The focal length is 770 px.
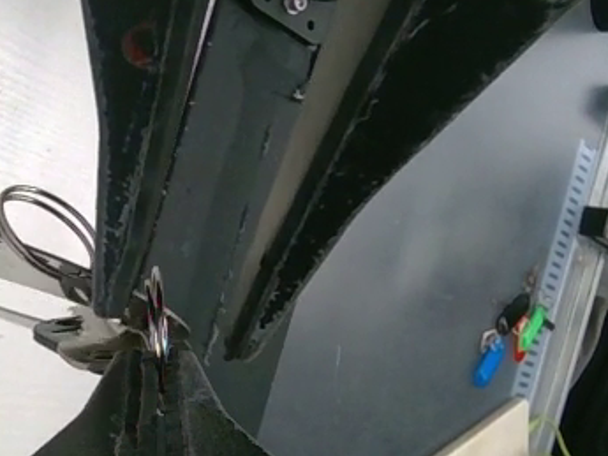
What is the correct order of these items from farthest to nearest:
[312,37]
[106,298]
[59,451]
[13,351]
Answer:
1. [312,37]
2. [13,351]
3. [106,298]
4. [59,451]

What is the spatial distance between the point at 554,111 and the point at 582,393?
42.0cm

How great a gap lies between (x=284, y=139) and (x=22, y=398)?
0.226m

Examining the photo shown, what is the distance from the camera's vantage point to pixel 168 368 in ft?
0.412

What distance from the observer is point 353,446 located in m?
0.586

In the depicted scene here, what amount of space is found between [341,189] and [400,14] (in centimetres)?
2.5

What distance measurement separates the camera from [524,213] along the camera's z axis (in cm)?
72.9

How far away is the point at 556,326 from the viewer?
2.653 feet

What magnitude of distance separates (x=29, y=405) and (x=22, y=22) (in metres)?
0.192

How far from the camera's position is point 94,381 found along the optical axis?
0.404 metres

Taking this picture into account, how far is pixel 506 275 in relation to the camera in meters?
0.720

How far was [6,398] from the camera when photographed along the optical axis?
364 mm

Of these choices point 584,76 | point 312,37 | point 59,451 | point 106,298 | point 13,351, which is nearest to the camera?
point 59,451

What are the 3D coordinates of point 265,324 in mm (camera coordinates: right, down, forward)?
(-7, 16, 124)

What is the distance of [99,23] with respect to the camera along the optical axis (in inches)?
3.59

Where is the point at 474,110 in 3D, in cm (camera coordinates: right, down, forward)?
(13.2, -9.3, 64.7)

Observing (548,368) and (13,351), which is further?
(548,368)

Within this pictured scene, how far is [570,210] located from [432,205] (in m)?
0.233

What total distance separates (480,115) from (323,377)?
0.255 meters

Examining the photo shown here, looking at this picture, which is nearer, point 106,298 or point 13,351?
point 106,298

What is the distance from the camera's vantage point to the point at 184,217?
43.7 cm

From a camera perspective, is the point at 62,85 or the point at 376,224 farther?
the point at 376,224

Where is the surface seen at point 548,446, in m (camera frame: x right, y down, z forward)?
(0.249, 0.228, 0.833)
